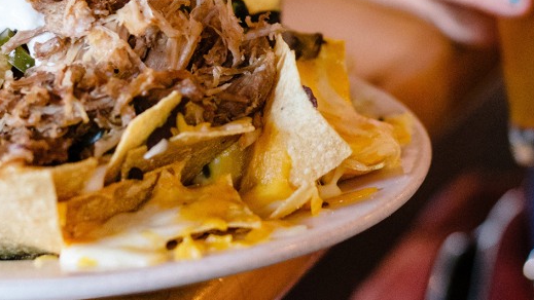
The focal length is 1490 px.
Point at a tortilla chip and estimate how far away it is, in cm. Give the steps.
Position in the image: (158, 224)
Endpoints: (60, 258), (238, 198)
Apparent size = √((238 - 60)² + (258 - 198)²) = 188 px
True size ≈ 5.6 cm
Distance = focal length × true size / apparent size = 1490 × 5.6 / 188 = 44.4 cm
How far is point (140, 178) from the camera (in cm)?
46.1
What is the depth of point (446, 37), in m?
0.695
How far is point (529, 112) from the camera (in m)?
0.595
